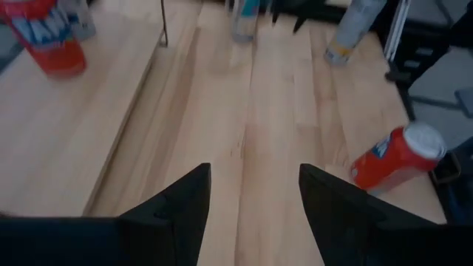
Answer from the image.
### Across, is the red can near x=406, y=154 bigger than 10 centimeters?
No.

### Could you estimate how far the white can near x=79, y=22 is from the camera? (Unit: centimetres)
39.7 centimeters.

